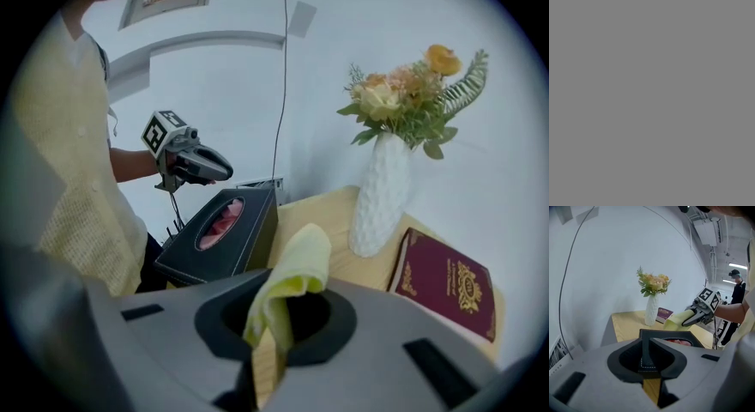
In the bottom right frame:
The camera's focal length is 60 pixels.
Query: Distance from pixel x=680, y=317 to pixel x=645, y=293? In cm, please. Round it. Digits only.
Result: 20
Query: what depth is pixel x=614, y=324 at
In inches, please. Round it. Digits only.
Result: 12
